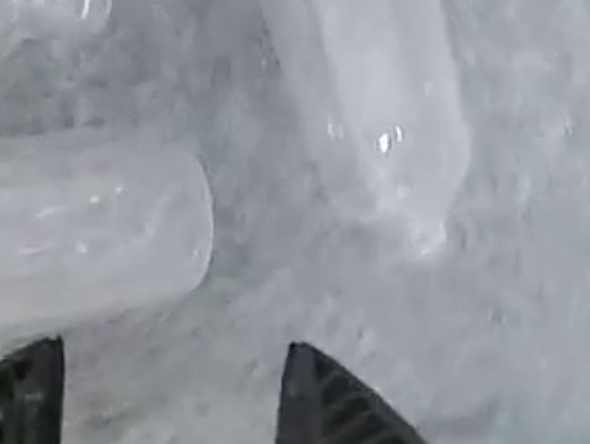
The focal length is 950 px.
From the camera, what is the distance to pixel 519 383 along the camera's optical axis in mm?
363

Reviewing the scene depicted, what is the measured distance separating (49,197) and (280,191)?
2.81 inches

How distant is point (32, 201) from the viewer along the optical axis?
219mm

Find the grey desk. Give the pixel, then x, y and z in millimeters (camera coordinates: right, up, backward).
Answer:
(569, 136), at (95, 30, -349)

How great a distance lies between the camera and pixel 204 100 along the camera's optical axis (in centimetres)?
24.5

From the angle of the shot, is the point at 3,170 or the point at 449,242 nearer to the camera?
the point at 3,170

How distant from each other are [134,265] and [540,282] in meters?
0.17

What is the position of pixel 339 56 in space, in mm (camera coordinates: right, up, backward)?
(12, 47, -271)

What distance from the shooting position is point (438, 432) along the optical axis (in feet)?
1.12

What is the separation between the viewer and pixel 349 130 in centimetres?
28.0

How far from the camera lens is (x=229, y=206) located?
0.847ft

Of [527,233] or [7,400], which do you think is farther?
[527,233]

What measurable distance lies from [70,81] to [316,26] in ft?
0.25

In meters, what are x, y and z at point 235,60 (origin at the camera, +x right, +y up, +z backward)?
(-0.015, 0.042, -0.248)

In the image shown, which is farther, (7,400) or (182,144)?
(182,144)

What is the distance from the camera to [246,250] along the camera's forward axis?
26.6 cm

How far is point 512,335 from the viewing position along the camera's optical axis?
1.156 ft

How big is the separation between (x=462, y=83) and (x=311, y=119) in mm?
62
